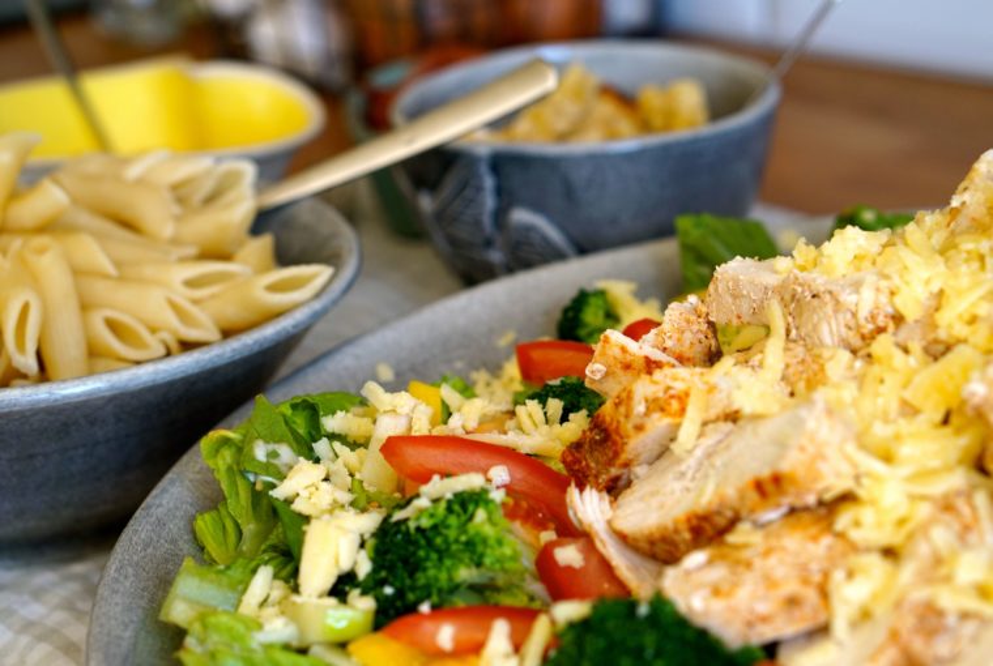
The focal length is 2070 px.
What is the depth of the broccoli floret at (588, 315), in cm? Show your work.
Opposite edges: (557, 323), (619, 323)
Real span ≈ 1.8 cm
Span in the image = 619 − 557 = 62 px
Distance = focal length × real span ÷ span in the image = 2070 × 1.8 ÷ 62 = 60.1 cm
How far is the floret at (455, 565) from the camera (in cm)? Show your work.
Opposite edges: (358, 583), (525, 558)
Real span ≈ 3.8 cm
Span in the image = √((525 − 358)² + (583 − 558)²) = 169 px
Distance = focal length × real span ÷ span in the image = 2070 × 3.8 ÷ 169 = 46.5 cm
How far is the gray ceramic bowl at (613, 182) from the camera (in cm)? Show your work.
Opposite edges: (405, 187), (782, 92)
Real span ≈ 13.6 cm
Span in the image = √((782 − 405)² + (187 − 92)²) = 389 px
Distance = focal length × real span ÷ span in the image = 2070 × 13.6 ÷ 389 = 72.4 cm
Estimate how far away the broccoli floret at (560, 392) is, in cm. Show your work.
Opposite edges: (517, 405), (592, 389)
Real span ≈ 2.0 cm
Span in the image = √((592 − 517)² + (405 − 389)²) = 77 px
Distance = focal length × real span ÷ span in the image = 2070 × 2.0 ÷ 77 = 53.8 cm
